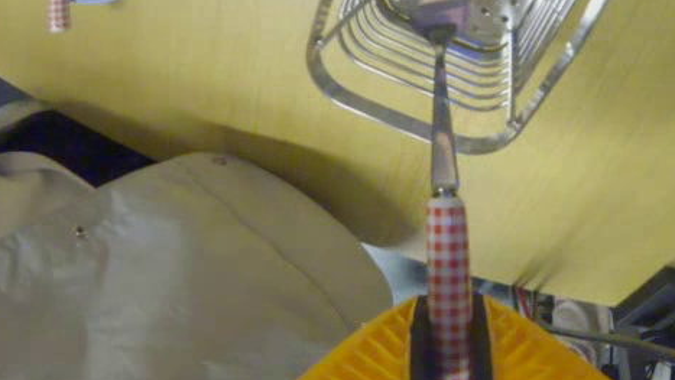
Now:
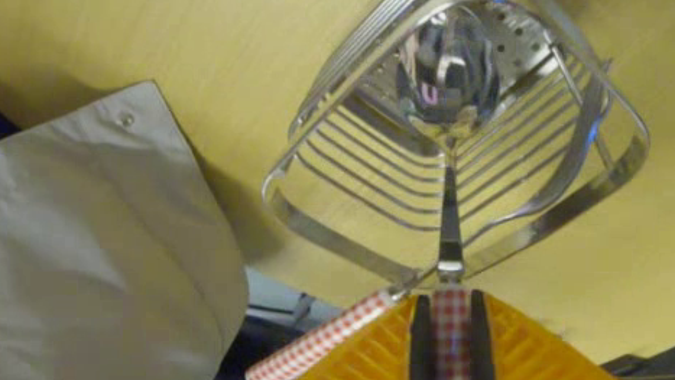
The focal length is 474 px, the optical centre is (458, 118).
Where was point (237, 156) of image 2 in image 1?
[340, 129]
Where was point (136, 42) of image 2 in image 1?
[223, 45]
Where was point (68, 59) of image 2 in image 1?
[168, 81]
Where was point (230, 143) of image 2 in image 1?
[330, 117]
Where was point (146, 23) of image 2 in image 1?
[227, 25]
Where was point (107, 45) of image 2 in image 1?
[199, 56]
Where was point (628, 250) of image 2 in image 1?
out of view
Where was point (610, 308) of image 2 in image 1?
out of view
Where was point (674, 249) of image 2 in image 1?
out of view
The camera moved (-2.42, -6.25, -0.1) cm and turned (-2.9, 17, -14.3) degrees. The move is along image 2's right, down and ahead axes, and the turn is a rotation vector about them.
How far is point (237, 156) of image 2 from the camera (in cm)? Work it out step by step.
In image 1: (340, 129)
Lens distortion: too large to triangulate
Depth ≈ 26.8 cm
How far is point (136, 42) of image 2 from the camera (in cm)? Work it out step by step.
In image 1: (223, 45)
Lens distortion: too large to triangulate
Depth ≈ 21.9 cm
